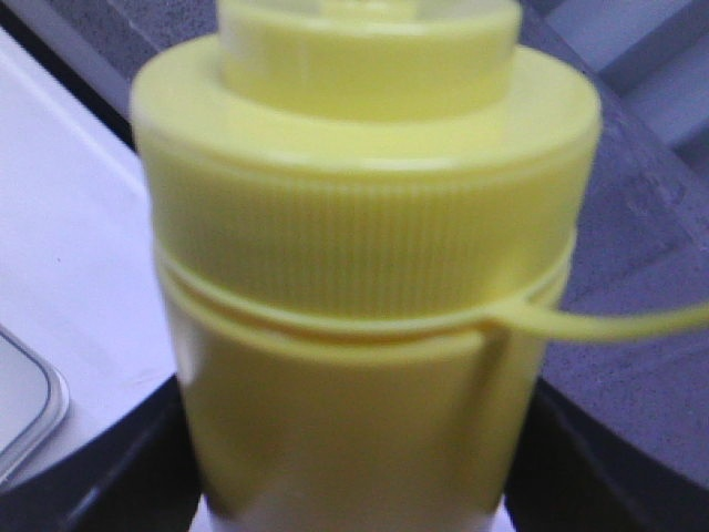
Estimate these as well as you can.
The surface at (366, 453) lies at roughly 0.069 meters from the camera.
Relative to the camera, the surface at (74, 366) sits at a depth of 0.311 meters.
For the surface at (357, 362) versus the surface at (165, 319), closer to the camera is the surface at (357, 362).
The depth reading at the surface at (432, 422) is 0.068 meters.
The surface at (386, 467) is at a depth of 0.071 meters.
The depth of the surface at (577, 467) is 0.075 meters.
